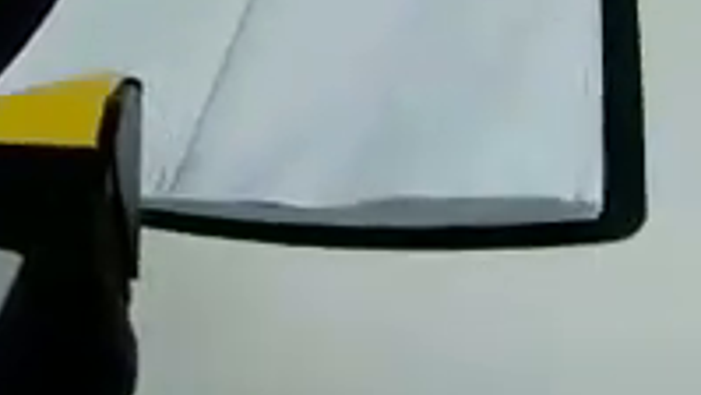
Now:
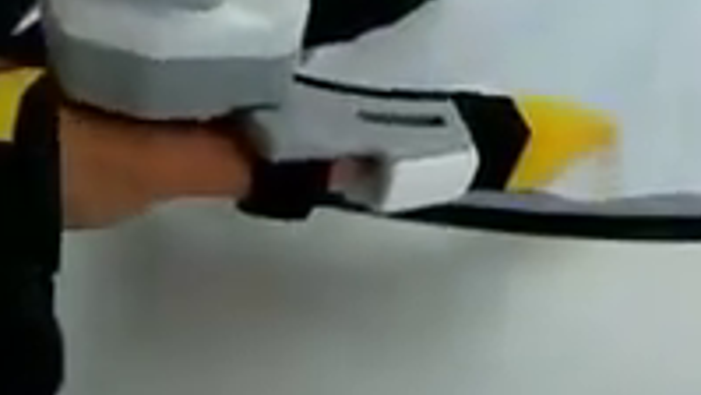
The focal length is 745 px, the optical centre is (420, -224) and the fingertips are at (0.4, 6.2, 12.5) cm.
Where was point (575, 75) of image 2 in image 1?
[464, 89]
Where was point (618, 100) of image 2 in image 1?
[502, 109]
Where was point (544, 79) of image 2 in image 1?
[435, 96]
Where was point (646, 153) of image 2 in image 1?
[519, 159]
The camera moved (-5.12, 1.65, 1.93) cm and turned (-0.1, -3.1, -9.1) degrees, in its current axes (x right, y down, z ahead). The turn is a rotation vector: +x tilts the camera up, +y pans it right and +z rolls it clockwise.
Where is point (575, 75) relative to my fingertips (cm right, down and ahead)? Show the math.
In image 1: (464, 89)
Lens distortion: too large to triangulate
Depth by eye ≈ 26.4 cm
Right of the camera ≈ 5.9 cm
Down from the camera ≈ 11.4 cm
Offset = (right, down, depth) − fingertips = (5.9, 11.4, 26.4) − (0.4, 6.2, 12.5) = (5.5, 5.2, 13.9) cm
Would the fingertips close on that exact spot? no
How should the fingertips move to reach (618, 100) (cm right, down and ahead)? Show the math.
In image 1: (502, 109)
Lens distortion: too large to triangulate
Depth by eye ≈ 24.7 cm
Right of the camera ≈ 7.2 cm
Down from the camera ≈ 11.8 cm
Offset = (right, down, depth) − fingertips = (7.2, 11.8, 24.7) − (0.4, 6.2, 12.5) = (6.8, 5.6, 12.2) cm
Would the fingertips close on that exact spot? no
